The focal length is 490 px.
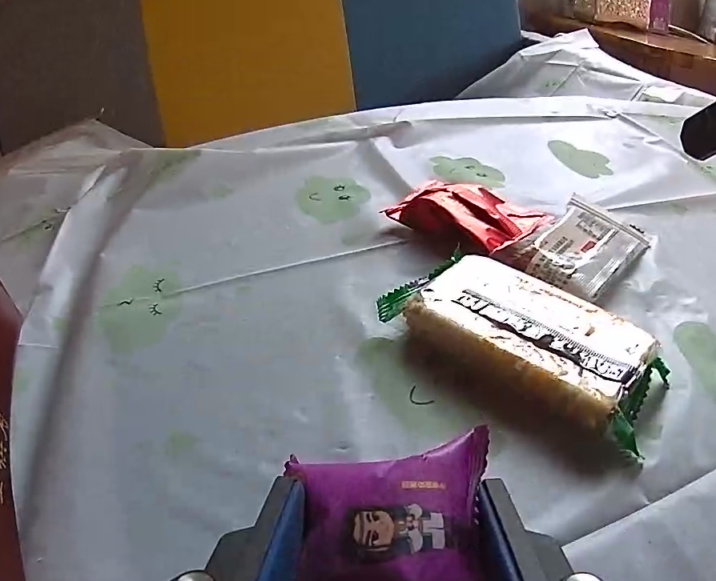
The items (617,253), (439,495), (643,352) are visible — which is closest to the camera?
(439,495)

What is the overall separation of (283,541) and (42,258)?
0.295m

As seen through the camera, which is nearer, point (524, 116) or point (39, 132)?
point (524, 116)

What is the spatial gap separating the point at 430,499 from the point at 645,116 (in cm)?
48.2

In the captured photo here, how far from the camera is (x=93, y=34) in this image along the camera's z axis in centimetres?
77.2

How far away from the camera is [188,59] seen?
2.717 feet

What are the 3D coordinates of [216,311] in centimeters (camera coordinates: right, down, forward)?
(-6.3, 0.8, 21.3)

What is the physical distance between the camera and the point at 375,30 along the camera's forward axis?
86.1 cm

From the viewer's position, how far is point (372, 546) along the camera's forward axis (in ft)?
0.308

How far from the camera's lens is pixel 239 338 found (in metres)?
0.197

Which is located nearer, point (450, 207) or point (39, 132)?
point (450, 207)

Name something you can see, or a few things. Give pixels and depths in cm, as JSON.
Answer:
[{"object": "long cracker pack", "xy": [532, 355], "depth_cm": 15.3}, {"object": "white cloth", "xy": [239, 283], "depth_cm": 23.0}, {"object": "red packet", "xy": [464, 211], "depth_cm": 23.8}, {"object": "white packet", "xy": [592, 247], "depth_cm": 21.7}, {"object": "purple snack packet", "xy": [400, 539], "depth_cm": 9.3}]

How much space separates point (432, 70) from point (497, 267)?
83.6cm

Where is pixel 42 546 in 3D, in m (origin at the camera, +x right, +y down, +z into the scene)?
(-0.107, 0.079, 0.122)

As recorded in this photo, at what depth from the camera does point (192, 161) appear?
1.107 ft

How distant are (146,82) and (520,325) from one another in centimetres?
91.3

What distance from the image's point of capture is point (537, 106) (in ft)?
1.433

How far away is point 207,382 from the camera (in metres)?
0.178
